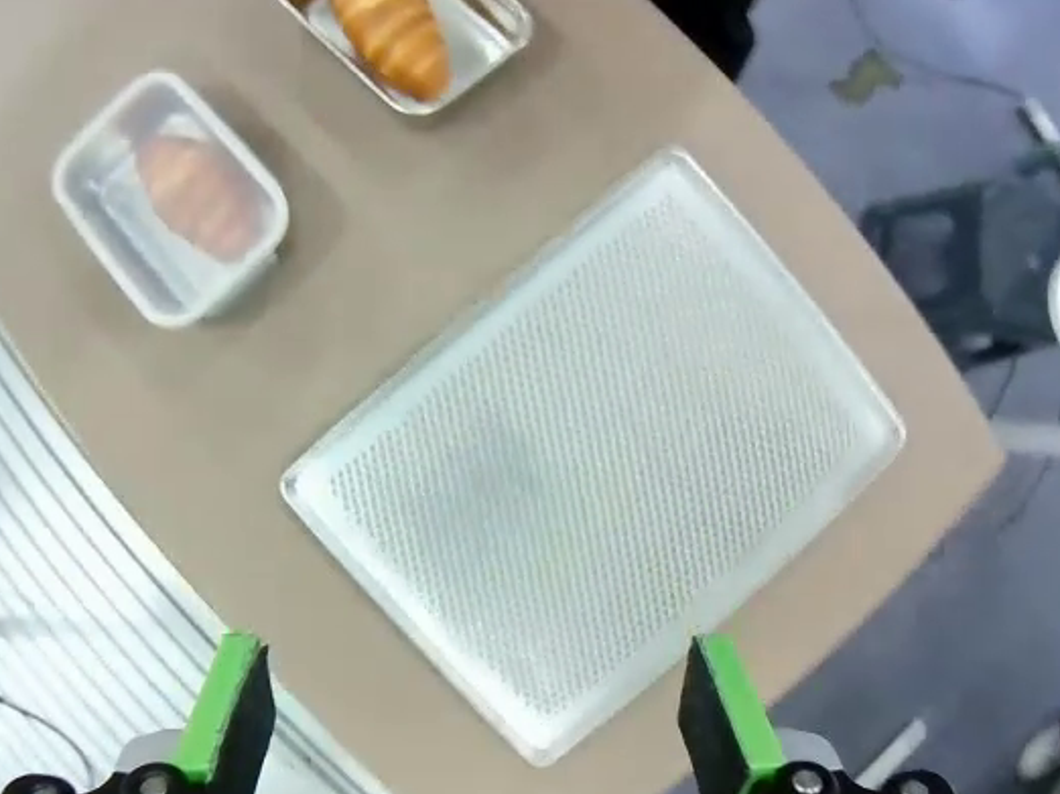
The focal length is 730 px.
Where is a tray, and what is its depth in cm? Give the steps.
Location: (595, 451)
Edges: (476, 316), (731, 610)
Size in pixels = √((731 − 476)² + (610 − 316)²) = 389 px
Actual size ≈ 30.2 cm
Depth = focal length × actual size / size in pixels = 730 × 30.2 / 389 = 56.7 cm
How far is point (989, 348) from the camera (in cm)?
131.6
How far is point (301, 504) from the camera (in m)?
0.545
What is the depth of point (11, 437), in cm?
68.9
